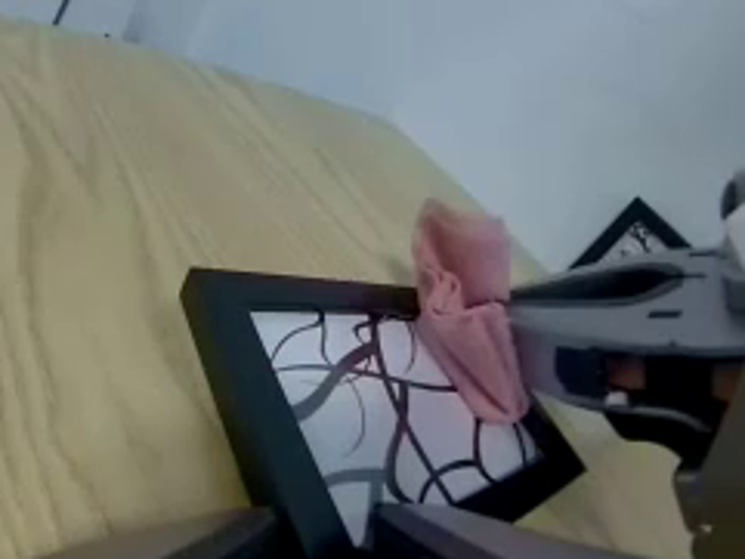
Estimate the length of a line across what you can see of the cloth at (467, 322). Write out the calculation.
True size ≈ 8.9 cm
Opposite edges: (454, 208), (479, 417)
Size in pixels = √((479 − 454)² + (417 − 208)²) = 210 px
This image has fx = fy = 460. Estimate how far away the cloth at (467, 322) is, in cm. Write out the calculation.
Depth = focal length × true size ÷ size in pixels = 460 × 8.9 ÷ 210 = 19.5 cm
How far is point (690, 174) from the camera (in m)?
0.339
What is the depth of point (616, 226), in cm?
37.5
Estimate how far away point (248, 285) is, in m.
0.164
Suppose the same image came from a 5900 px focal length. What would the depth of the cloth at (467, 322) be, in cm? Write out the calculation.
Depth = focal length × true size ÷ size in pixels = 5900 × 8.9 ÷ 210 = 250.0 cm
